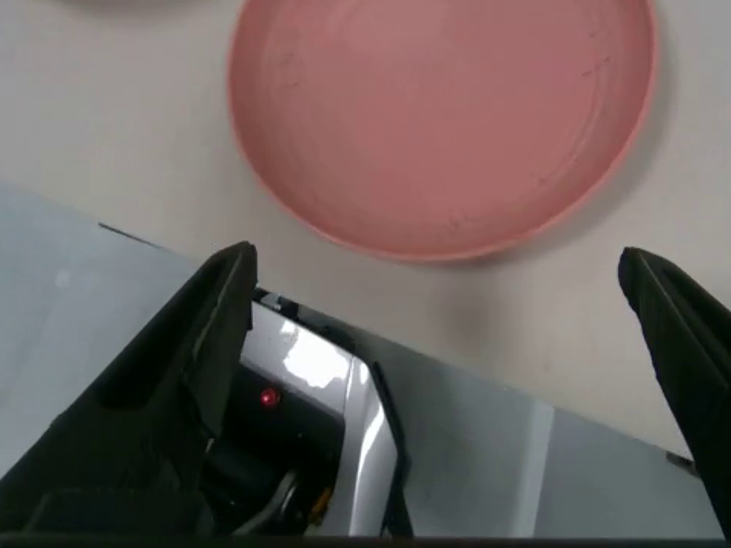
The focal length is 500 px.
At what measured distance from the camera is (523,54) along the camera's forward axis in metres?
0.225

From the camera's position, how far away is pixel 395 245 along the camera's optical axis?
21.1 centimetres

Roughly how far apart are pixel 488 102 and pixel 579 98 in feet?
0.131

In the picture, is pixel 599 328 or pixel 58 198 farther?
pixel 58 198

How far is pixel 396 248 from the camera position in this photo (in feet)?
0.690

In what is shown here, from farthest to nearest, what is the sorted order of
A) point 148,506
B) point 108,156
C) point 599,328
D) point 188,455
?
point 108,156 → point 599,328 → point 188,455 → point 148,506

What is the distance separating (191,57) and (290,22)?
56 millimetres

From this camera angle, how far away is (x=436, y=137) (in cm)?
22.7

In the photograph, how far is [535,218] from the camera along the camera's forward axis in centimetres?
20.2

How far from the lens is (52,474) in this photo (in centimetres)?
7.0

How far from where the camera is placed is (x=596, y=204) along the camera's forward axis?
0.209 m

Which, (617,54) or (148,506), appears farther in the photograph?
(617,54)

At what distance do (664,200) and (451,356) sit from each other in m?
0.114

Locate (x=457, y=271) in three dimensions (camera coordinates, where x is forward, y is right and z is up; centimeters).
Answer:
(21.5, 4.0, 0.1)

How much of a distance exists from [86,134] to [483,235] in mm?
203

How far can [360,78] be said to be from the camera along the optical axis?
0.783 feet

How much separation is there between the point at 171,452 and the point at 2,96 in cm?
27.6

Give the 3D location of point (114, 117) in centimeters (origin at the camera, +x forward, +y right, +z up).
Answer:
(25.9, -12.5, 7.8)

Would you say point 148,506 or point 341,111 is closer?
point 148,506

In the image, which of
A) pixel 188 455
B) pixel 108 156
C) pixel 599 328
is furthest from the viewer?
pixel 108 156

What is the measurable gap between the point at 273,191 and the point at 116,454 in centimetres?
15.5

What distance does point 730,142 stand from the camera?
203 millimetres

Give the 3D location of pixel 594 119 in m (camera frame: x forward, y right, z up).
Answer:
(0.206, 0.098, 0.066)
